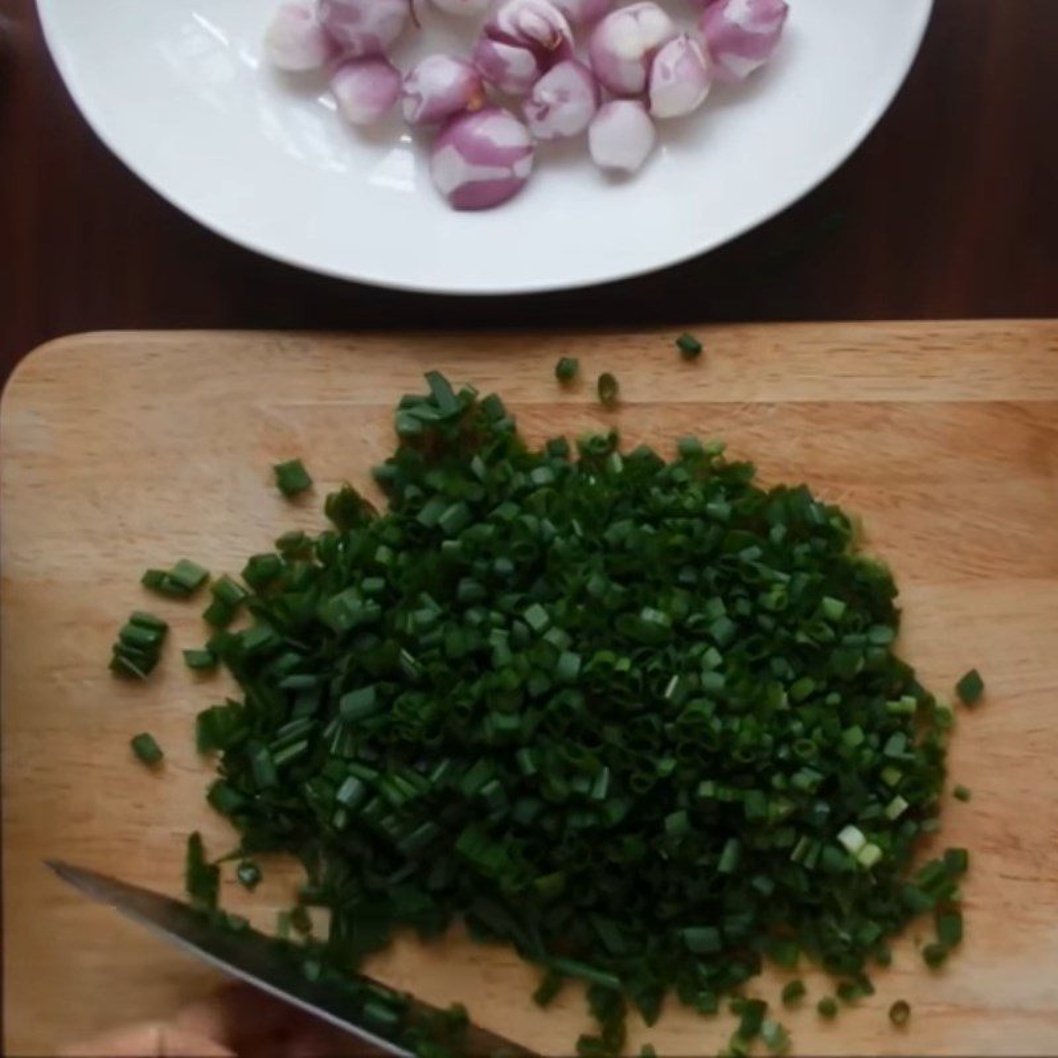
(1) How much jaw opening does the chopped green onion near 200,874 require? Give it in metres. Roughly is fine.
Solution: Approx. 0.01 m.
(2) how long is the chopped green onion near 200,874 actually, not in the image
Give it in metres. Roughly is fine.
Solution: Approx. 0.02 m.
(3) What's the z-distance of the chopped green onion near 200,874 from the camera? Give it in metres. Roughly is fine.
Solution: Approx. 0.54 m.
